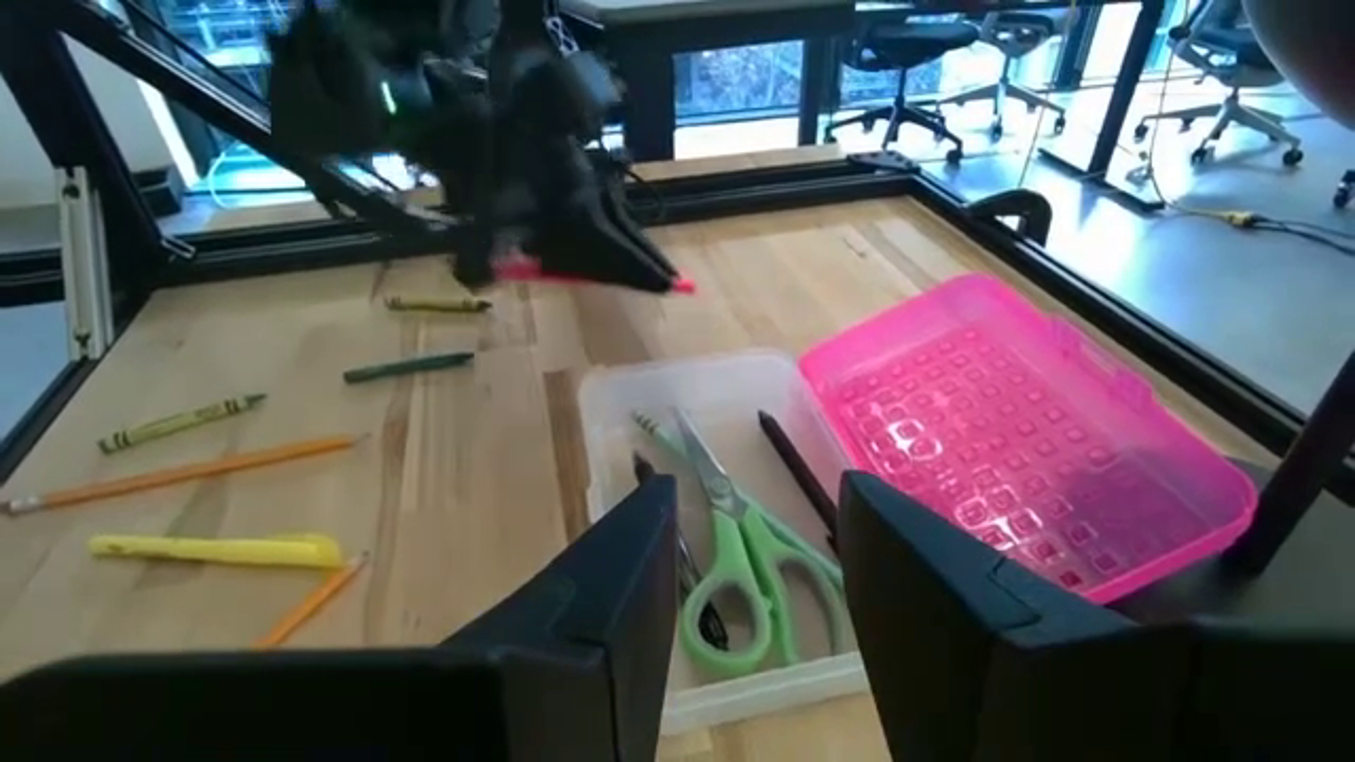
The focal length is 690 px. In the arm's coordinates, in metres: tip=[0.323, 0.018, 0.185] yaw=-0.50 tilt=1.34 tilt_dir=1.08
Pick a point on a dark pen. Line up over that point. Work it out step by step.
Dark pen: pixel (799, 475)
Where the gripper would land: below the image
Offset right in the image ≈ 0.038 m
Offset up in the image ≈ 0.208 m
Image right, in the arm's axes = (cos(yaw), sin(yaw)) = (cos(-0.50), sin(-0.50)) = (0.878, -0.479)
Image up, in the arm's axes = (-sin(yaw), cos(yaw)) = (0.479, 0.878)
Move = offset right · image right + offset up · image up = 0.038 · (0.878, -0.479) + 0.208 · (0.479, 0.878) = (0.133, 0.164) m
New position = tip + move = (0.323, 0.018) + (0.133, 0.164) = (0.456, 0.182) m
Length of the move = √(0.133² + 0.164²) = 0.211 m
Lined up already (within 0.02 m)? 0.211 ≥ 0.02, so no
